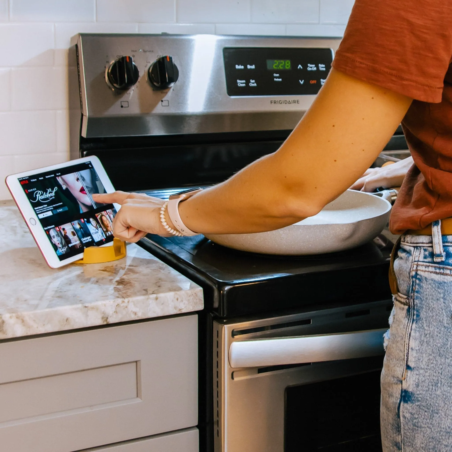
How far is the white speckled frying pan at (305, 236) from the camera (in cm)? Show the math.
Edges: (226, 247), (385, 196)
True size ≈ 25.6 cm
Size in pixels = √((385 - 226)² + (247 - 196)²) = 167 px
Focal length ≈ 590 px
Distance = focal length · true size / size in pixels = 590 · 25.6 / 167 = 90.4 cm
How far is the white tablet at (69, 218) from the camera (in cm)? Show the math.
Edges: (36, 169), (81, 259)
True size ≈ 16.6 cm
Size in pixels = √((81 - 36)² + (259 - 169)²) = 101 px
Distance = focal length · true size / size in pixels = 590 · 16.6 / 101 = 97.0 cm
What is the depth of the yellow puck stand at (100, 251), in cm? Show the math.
Edges: (74, 262), (125, 245)
True size ≈ 8.7 cm
Size in pixels = √((125 - 74)² + (262 - 245)²) = 54 px
Distance = focal length · true size / size in pixels = 590 · 8.7 / 54 = 95.1 cm
